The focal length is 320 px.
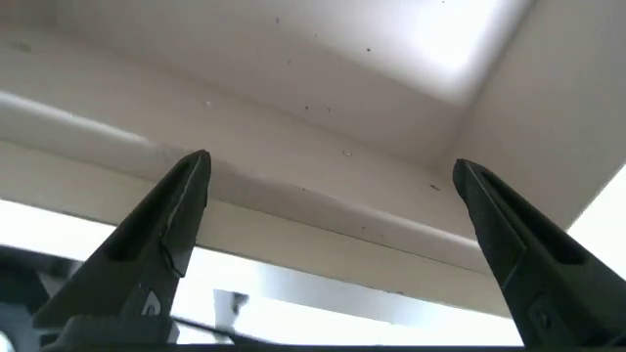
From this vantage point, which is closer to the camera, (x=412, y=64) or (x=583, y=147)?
(x=583, y=147)

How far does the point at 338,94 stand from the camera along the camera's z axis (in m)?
0.253

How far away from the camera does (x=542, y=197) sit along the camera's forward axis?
19.2cm

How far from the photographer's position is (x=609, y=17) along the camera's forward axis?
186 mm

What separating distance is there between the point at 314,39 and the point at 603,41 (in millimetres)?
178

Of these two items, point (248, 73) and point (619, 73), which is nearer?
point (619, 73)

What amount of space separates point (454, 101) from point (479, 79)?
0.025 metres

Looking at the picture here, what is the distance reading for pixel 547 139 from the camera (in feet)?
0.661

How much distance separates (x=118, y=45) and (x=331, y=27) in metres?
0.149

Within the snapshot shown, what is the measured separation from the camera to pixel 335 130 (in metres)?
0.266

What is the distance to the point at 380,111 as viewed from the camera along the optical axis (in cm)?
26.4

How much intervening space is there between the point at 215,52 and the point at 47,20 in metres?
0.109

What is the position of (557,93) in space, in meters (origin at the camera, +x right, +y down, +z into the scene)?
(0.161, -0.053, 0.204)

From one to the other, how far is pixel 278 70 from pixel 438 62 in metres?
0.126

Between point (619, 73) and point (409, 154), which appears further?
point (409, 154)

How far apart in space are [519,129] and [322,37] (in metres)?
0.155

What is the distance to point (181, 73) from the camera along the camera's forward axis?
229 millimetres

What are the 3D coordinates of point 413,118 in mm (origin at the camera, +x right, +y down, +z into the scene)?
(87, -47, 268)

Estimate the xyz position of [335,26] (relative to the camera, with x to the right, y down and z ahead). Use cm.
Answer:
(1.9, -10.7, 23.0)

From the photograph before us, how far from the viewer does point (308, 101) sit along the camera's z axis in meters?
0.253

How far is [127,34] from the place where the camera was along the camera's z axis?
0.217 metres
